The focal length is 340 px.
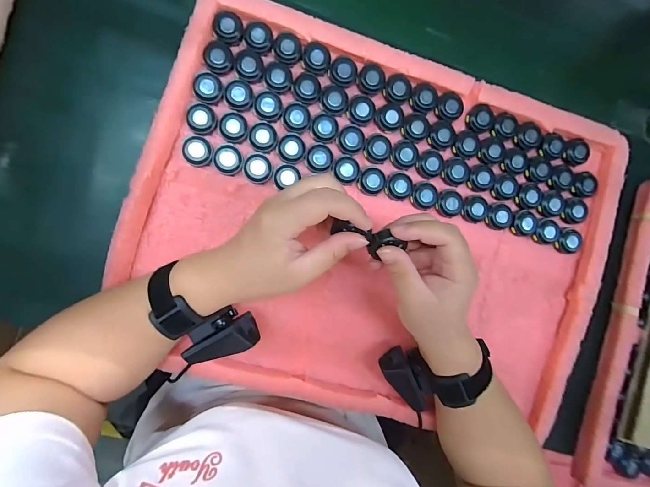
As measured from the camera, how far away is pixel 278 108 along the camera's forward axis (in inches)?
13.67

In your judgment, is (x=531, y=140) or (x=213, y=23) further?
(x=531, y=140)

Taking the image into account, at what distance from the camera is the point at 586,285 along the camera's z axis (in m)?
0.40

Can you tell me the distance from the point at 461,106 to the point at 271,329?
317 mm

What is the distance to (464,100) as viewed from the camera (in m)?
0.38

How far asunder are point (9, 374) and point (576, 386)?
0.60m

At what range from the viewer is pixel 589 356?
17.05 inches

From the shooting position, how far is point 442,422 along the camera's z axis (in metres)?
0.36

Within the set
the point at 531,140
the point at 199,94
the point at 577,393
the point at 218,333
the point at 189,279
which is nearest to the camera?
the point at 189,279

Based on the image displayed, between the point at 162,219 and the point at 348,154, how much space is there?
0.665 feet

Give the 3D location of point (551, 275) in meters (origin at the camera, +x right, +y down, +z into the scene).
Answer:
(0.270, 0.038, 0.412)

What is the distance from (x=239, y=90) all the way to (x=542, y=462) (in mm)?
484

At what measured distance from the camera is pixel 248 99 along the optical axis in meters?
0.34

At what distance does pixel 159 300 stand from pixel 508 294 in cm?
37.1

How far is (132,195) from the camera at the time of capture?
327 mm

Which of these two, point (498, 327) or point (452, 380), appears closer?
point (452, 380)

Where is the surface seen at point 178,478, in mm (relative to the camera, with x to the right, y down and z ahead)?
(-100, 160, 232)

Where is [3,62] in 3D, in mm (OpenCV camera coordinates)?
(-317, -179, 335)

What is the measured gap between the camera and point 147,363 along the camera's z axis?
30.2cm

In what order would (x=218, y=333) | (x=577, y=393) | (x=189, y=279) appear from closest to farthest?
(x=189, y=279), (x=218, y=333), (x=577, y=393)

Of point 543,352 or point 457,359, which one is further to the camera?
point 543,352

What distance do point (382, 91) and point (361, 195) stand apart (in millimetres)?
113

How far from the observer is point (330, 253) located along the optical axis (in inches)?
9.84
